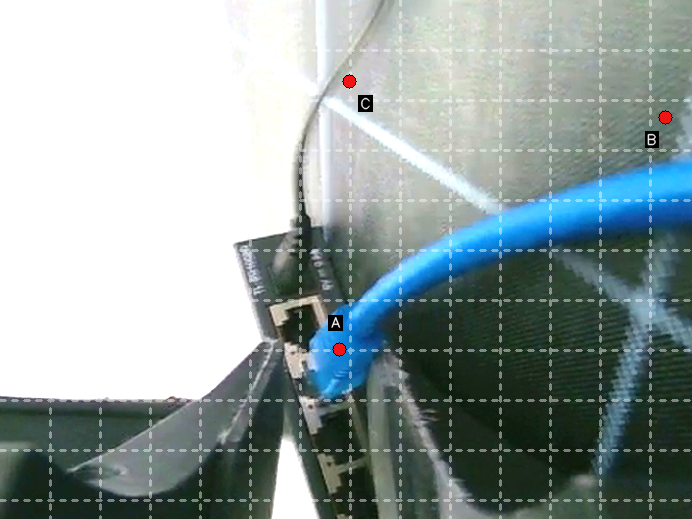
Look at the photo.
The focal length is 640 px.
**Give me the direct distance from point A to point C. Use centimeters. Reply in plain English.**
They're about 5.8 cm apart.

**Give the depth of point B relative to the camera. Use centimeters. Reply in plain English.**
6.7 cm or so.

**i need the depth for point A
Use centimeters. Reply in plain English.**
Roughly 13.4 cm.

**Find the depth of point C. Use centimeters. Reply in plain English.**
14.1 cm from the camera.

